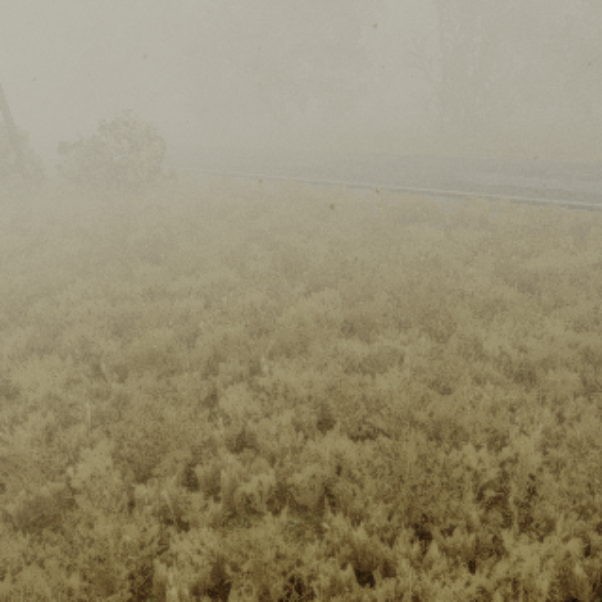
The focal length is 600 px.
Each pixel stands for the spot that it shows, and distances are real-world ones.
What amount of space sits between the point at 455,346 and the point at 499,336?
3.16 feet

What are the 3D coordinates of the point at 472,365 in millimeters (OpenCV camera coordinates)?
(1989, 714, 7261)

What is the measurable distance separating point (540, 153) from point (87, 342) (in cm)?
2178

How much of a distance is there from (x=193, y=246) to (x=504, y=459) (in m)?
9.46

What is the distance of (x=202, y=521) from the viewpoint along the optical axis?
5277 mm

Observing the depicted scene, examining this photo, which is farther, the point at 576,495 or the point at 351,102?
the point at 351,102

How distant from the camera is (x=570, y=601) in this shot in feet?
15.3

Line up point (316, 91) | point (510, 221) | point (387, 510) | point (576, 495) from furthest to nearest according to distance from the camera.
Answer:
1. point (316, 91)
2. point (510, 221)
3. point (576, 495)
4. point (387, 510)

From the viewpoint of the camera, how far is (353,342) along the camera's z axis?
25.5ft

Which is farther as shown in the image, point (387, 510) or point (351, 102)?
point (351, 102)

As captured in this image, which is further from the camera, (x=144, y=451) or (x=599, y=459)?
(x=144, y=451)

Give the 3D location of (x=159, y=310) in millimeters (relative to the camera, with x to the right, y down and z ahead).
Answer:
(-2103, 108, 8880)

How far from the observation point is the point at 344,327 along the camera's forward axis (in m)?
9.24

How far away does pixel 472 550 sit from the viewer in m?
4.98

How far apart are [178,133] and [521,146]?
86.7 ft

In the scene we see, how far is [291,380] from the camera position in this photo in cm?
675

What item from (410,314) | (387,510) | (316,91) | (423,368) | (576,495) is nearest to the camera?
(387,510)

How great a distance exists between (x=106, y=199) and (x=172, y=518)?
14.5 metres

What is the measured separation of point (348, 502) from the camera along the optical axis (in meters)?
5.31

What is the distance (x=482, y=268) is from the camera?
1078 centimetres

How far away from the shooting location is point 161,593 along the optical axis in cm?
469

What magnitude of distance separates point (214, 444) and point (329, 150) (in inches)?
1020
